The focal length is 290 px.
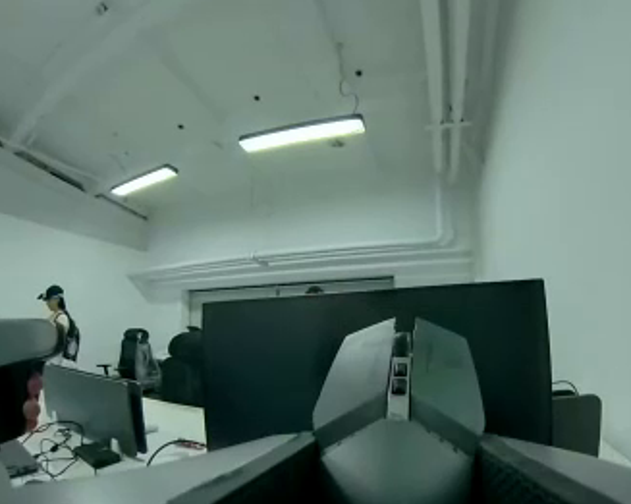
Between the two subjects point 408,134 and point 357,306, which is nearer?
point 357,306

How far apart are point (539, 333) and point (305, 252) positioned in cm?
350.0

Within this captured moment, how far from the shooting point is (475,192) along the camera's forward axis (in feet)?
10.405

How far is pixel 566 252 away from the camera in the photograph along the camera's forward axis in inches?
36.33

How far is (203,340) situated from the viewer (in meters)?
0.559

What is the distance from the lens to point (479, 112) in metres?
2.427

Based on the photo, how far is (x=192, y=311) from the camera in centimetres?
510.8

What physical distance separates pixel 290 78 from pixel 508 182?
2231 mm

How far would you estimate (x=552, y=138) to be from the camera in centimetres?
98.7

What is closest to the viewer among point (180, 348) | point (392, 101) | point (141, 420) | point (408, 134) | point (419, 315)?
point (419, 315)

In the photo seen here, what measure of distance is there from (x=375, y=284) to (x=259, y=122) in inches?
95.85

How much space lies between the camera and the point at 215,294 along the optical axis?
4.911 m

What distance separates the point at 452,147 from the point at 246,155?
2.640m

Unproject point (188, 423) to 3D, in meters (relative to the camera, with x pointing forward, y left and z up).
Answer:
(1.144, 0.592, -0.713)

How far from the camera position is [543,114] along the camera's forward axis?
41.60 inches

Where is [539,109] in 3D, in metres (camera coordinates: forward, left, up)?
(1.102, -1.025, 0.752)

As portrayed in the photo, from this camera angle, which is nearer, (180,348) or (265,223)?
(180,348)
